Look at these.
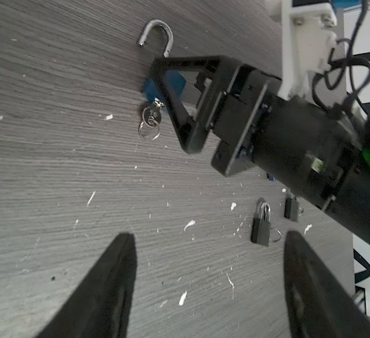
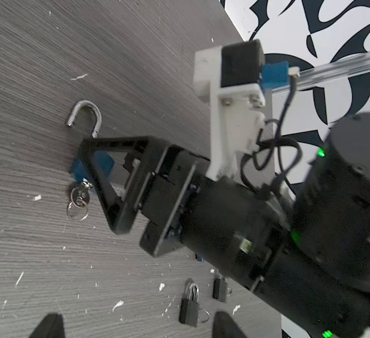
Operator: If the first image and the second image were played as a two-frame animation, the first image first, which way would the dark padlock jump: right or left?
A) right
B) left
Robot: B)
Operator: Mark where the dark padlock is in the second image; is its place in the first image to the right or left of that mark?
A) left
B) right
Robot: B)
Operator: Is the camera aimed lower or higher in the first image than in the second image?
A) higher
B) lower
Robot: B)
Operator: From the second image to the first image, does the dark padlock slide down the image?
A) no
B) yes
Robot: A)
